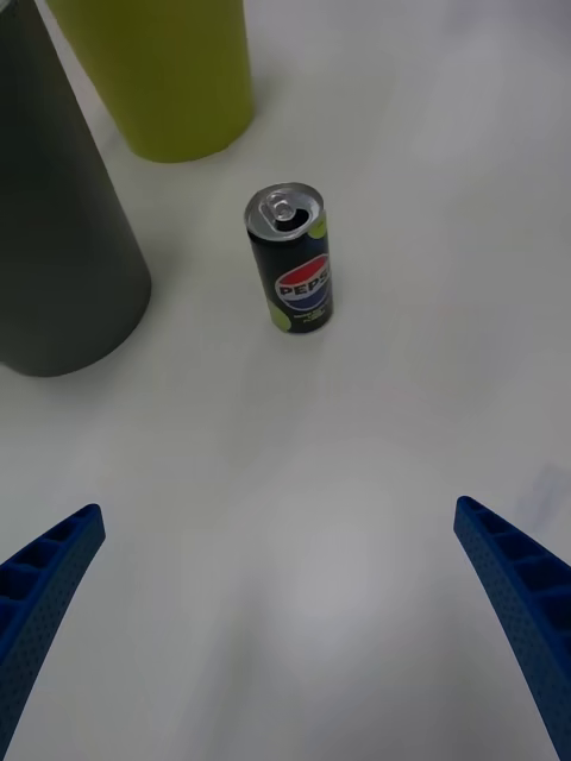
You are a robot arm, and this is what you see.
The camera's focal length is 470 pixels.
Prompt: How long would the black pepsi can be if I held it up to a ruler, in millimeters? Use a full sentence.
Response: Judging from the image, the black pepsi can is about 108 millimetres long.

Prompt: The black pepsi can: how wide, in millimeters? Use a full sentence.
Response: The black pepsi can is approximately 49 millimetres in width.

